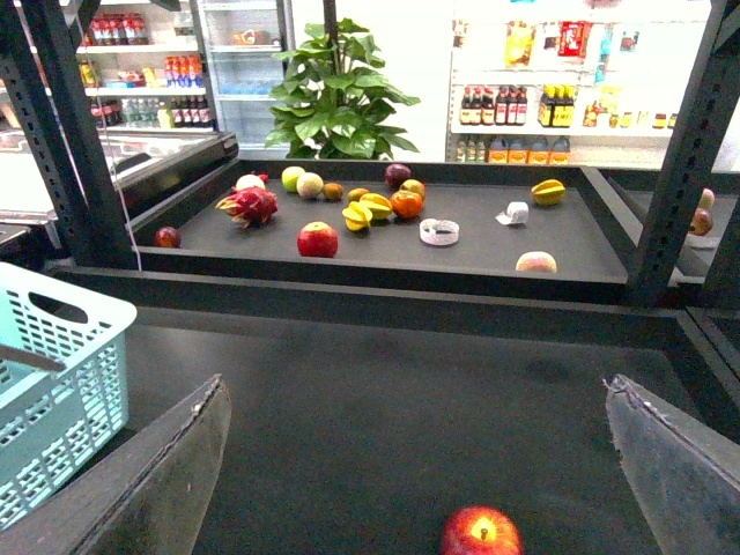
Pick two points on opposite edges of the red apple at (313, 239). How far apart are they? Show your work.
Actual size: about 9.4 cm
Opposite edges: (297, 239), (338, 239)
Size in pixels = 338 - 297 = 41 px
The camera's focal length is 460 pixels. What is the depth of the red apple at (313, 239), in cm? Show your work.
Distance from the camera = focal length * actual size / size in pixels = 460 * 9.4 / 41 = 105.5 cm
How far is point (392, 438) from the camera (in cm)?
63.0
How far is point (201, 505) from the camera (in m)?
0.09
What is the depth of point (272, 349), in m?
0.80
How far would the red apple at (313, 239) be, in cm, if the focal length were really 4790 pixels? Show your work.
Distance from the camera = focal length * actual size / size in pixels = 4790 * 9.4 / 41 = 1098.2 cm
